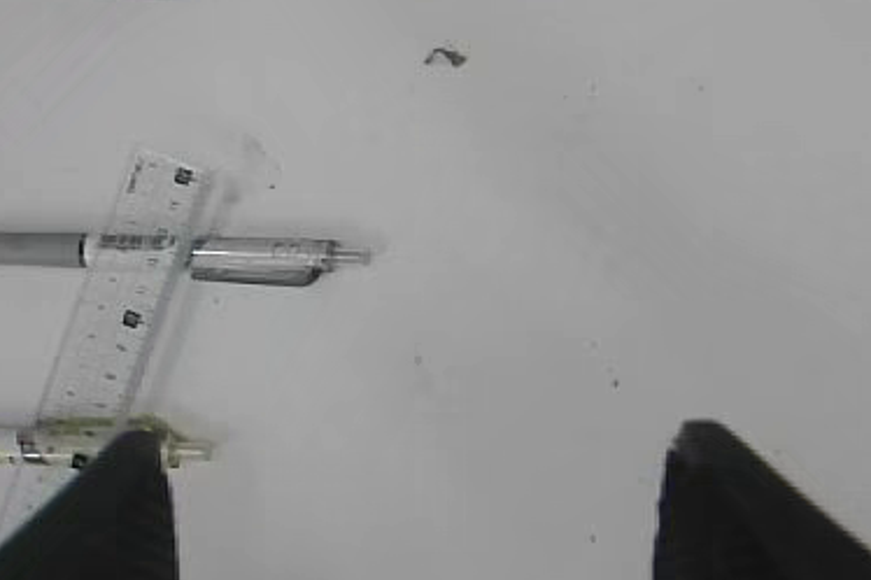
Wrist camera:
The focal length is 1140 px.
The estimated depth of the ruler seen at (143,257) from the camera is 379 millimetres.
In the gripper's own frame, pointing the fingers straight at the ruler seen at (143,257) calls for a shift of 84 millimetres left and 95 millimetres down.
